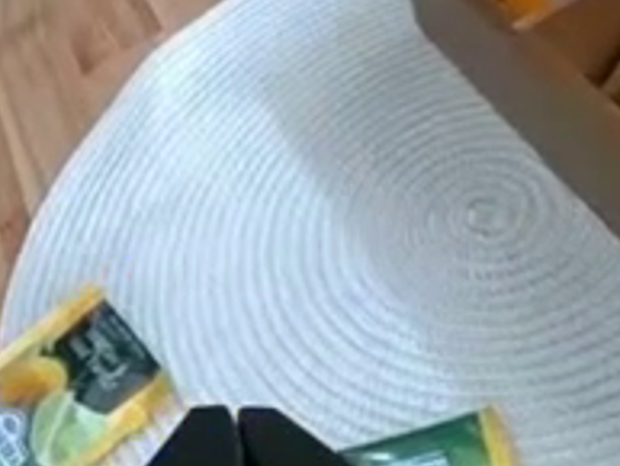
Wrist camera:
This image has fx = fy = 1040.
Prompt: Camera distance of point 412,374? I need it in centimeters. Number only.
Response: 32.5

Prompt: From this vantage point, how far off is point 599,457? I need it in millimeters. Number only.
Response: 292

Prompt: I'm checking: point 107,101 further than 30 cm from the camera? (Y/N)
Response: Y

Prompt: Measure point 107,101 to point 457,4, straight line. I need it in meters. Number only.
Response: 0.173

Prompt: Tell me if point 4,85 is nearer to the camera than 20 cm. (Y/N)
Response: N

